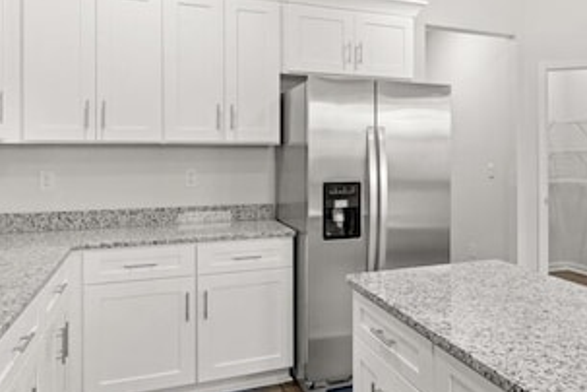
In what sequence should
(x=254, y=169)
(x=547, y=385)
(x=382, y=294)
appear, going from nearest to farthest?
(x=547, y=385), (x=382, y=294), (x=254, y=169)

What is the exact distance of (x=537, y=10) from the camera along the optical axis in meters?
4.29

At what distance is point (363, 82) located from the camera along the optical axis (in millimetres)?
3153

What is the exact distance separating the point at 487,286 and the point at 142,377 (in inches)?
79.0

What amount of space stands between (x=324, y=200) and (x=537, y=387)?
2159 millimetres

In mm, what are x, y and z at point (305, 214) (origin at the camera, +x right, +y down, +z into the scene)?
(85, 97, 3190)

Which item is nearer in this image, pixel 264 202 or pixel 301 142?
pixel 301 142

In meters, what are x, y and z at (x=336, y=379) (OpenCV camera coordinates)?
(0.27, 1.04, 3.25)

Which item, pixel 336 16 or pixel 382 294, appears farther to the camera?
pixel 336 16

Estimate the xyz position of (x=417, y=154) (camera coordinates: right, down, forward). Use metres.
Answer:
(0.78, -0.26, 3.32)

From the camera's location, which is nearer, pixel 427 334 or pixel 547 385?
pixel 547 385

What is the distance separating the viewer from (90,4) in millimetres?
3171

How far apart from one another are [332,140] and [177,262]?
1.06m

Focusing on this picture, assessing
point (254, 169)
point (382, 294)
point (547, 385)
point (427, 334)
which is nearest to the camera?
point (547, 385)

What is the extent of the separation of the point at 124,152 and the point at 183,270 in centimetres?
93

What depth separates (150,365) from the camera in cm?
314

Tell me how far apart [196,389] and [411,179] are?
5.59 ft

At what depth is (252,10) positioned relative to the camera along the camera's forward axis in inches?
134

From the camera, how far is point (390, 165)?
3.27 meters

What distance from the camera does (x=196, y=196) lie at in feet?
12.2

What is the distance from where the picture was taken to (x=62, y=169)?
353 centimetres

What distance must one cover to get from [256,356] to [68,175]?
1538 mm

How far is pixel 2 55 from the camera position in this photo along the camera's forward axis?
297 cm
